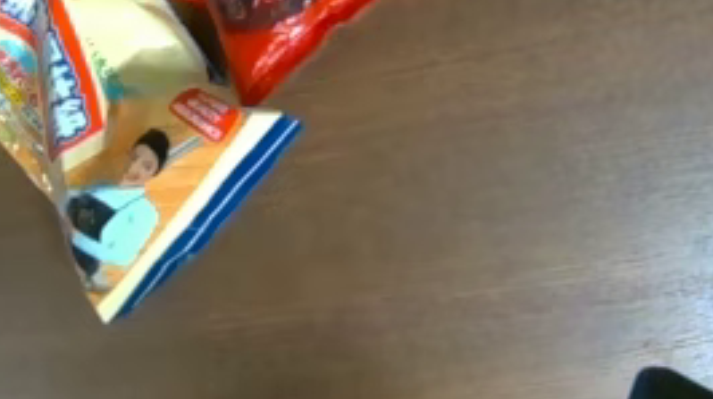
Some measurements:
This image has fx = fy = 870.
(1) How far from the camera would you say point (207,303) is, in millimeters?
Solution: 428 millimeters
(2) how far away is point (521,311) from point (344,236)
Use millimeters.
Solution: 87 millimeters
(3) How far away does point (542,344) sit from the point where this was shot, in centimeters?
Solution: 43.1 centimeters
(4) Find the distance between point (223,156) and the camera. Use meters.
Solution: 0.366 meters
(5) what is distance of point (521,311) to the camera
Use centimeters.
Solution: 42.7 centimeters
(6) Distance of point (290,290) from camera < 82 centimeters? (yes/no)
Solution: yes
